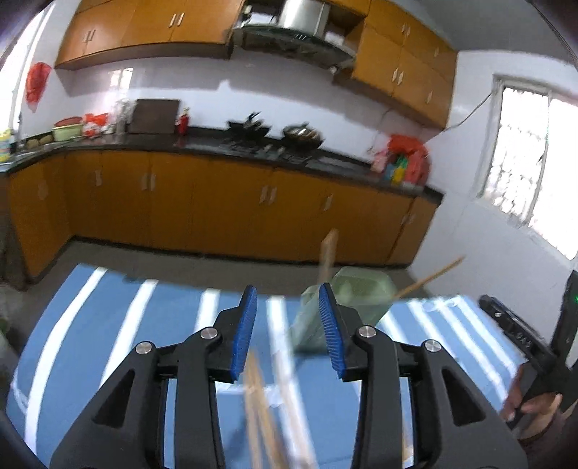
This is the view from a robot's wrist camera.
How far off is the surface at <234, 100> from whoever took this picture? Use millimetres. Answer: Approximately 1516 mm.
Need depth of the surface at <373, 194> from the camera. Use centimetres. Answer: Somewhere near 153.9 cm.
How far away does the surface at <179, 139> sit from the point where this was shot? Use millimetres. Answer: Somewhere near 1308 mm.
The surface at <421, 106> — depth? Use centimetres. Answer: The depth is 145.8 cm.
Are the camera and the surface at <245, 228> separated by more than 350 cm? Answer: No
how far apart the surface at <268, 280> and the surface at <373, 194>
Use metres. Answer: Approximately 0.974 m.
